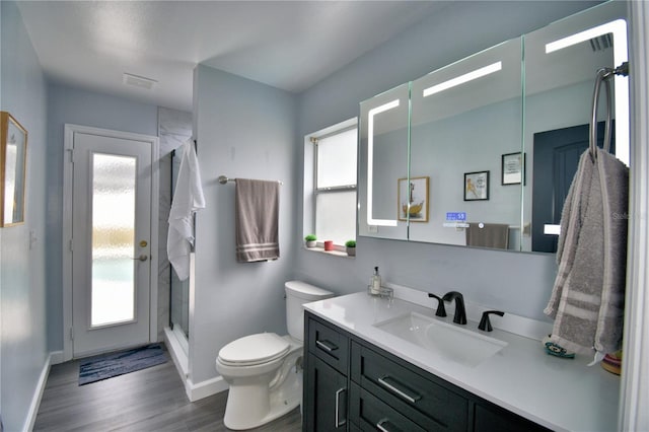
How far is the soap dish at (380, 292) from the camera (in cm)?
179.2
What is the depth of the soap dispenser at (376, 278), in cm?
180.5
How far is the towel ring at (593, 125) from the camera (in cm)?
82.3
